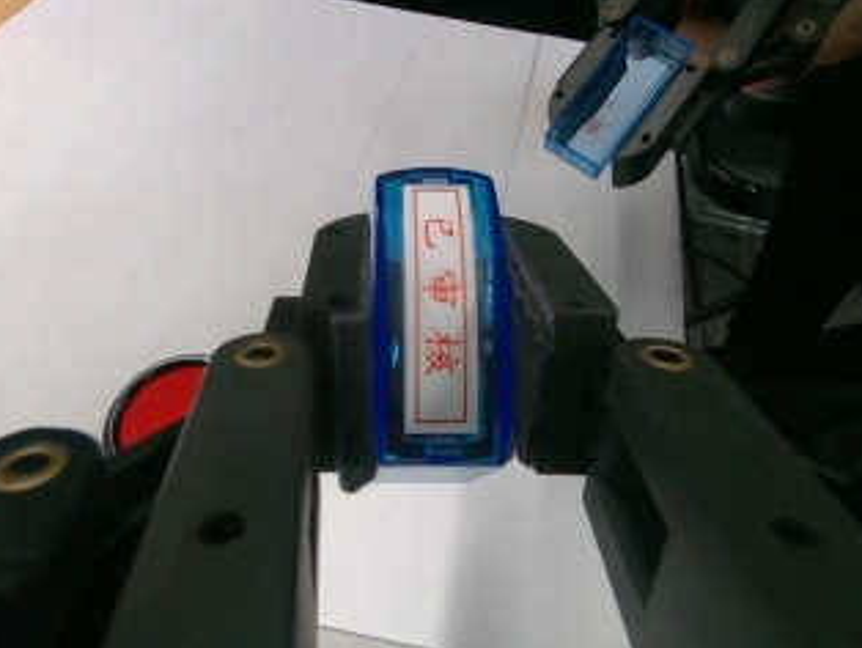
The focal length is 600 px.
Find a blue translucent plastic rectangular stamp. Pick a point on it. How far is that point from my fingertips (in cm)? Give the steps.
Where the fingertips would meet: pixel (416, 298), depth ≈ 10.8 cm
Blue translucent plastic rectangular stamp: pixel (610, 105), depth ≈ 19.5 cm
Ahead = object depth − fingertip depth = 19.5 − 10.8 = 8.7 cm
Right of the fingertips ≈ 6.8 cm
Down from the fingertips ≈ -6.7 cm
Straight-line distance = √(ahead² + right² + down²) = √(8.7² + 6.8² + (-6.7)²) = 12.9 cm
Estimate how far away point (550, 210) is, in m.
0.361
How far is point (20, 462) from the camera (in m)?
0.063
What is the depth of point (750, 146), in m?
0.792
